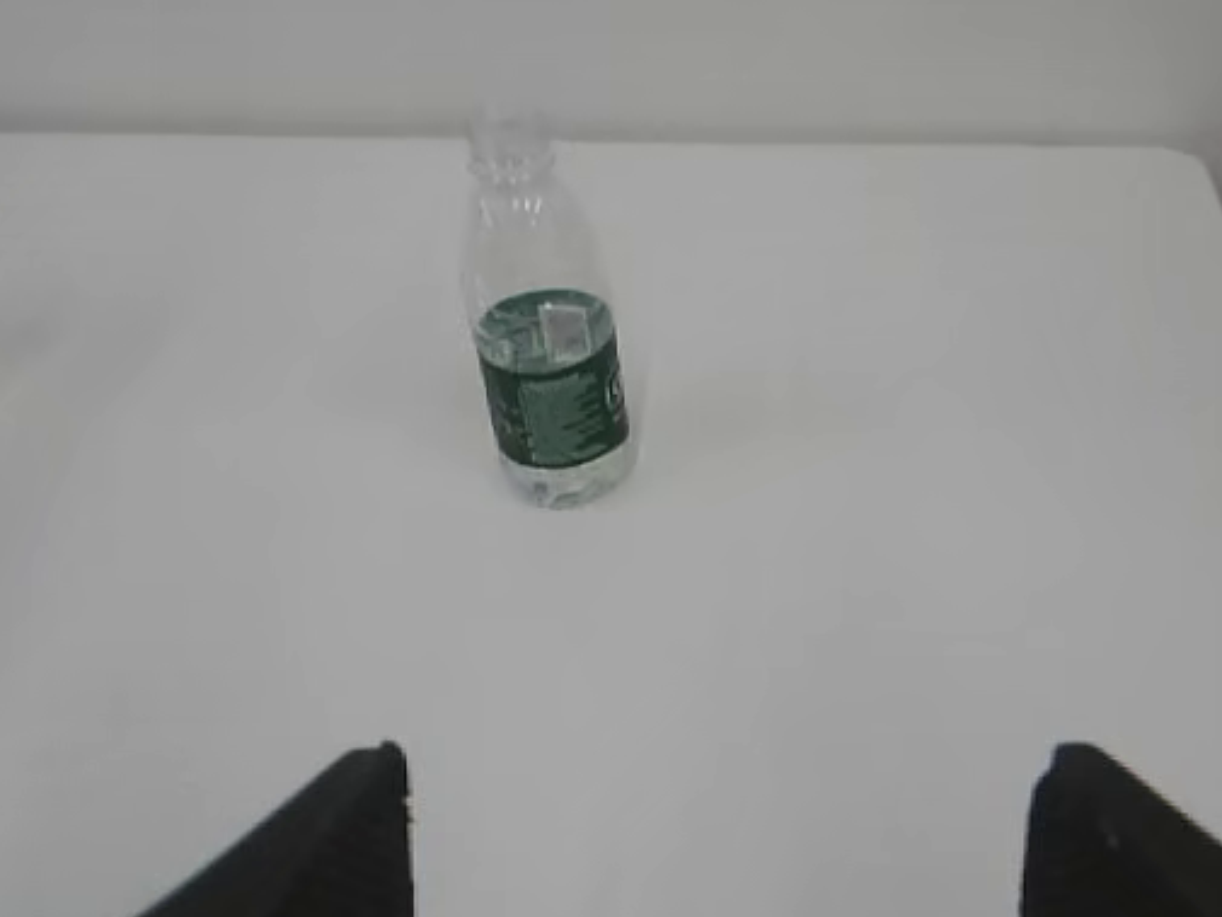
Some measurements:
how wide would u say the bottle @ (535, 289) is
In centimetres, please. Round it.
About 6 cm.

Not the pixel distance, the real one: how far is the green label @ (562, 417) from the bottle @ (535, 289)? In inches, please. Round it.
About 2 in.

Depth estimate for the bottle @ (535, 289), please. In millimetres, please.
About 470 mm.

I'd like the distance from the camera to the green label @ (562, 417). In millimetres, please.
About 496 mm.

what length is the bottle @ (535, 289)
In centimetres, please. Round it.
About 17 cm.

